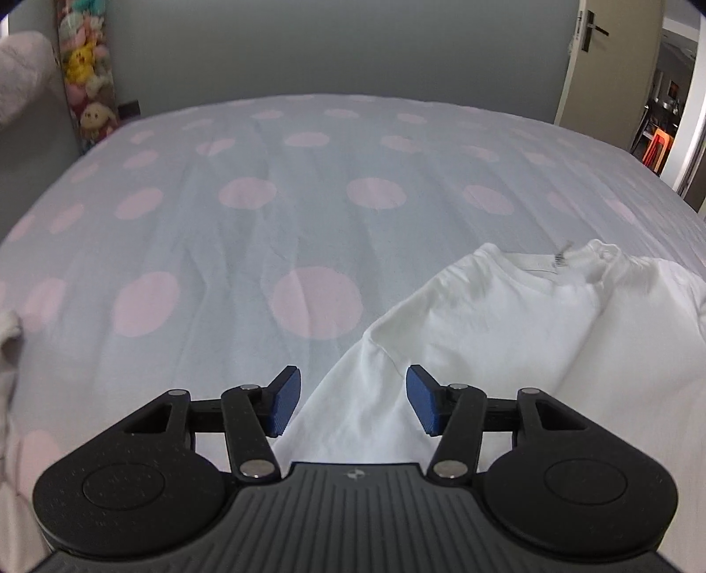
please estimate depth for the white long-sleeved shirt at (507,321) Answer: 24.4 centimeters
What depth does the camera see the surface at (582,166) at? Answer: 54.7 centimeters
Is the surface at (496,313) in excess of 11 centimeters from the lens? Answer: Yes
